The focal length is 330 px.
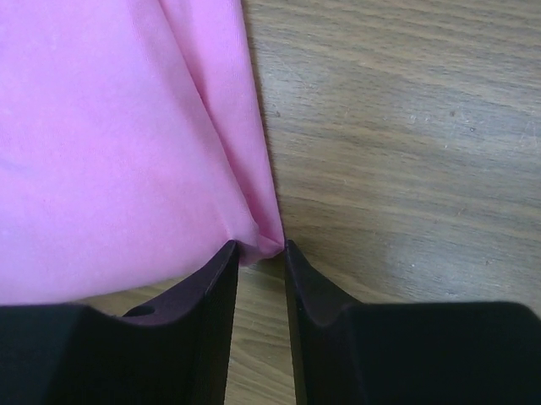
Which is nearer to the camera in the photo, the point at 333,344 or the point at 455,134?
the point at 333,344

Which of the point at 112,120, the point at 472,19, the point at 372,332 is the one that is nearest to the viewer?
the point at 372,332

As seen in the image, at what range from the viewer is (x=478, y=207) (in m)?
0.135

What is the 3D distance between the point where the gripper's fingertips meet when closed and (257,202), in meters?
0.021

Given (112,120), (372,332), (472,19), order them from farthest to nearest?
1. (112,120)
2. (472,19)
3. (372,332)

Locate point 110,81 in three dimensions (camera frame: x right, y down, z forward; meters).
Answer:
(-0.071, -0.054, 0.143)

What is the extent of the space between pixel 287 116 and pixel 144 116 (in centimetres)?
6.2

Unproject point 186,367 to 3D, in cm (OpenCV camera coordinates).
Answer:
(-1.7, 3.2, 6.4)

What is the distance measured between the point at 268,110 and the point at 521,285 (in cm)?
13.0

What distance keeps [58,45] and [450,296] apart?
0.677ft

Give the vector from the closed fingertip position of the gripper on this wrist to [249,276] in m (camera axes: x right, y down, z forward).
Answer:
(-0.005, 0.016, 0.016)

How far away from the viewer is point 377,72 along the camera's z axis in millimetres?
133

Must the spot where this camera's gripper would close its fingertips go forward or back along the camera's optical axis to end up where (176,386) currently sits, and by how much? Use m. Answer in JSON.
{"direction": "back", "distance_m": 0.086}

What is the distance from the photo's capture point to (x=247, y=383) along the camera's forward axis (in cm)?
17.9

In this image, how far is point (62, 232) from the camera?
0.527 ft

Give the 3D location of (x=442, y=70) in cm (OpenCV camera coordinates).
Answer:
(6.6, -5.2, 12.8)

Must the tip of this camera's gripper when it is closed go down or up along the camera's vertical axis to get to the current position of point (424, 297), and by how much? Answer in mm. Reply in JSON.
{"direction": "down", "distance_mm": 22}

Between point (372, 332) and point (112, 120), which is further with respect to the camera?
point (112, 120)

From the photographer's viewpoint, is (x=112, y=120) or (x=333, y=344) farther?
(x=112, y=120)

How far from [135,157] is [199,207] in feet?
0.120

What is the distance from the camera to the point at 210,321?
8.5 cm

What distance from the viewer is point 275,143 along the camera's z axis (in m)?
0.148

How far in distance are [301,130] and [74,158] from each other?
0.347 ft

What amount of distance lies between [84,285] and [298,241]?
4.29 inches

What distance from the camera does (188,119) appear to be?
139 millimetres

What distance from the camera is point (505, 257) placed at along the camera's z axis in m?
0.137

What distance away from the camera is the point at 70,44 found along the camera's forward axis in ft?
0.473
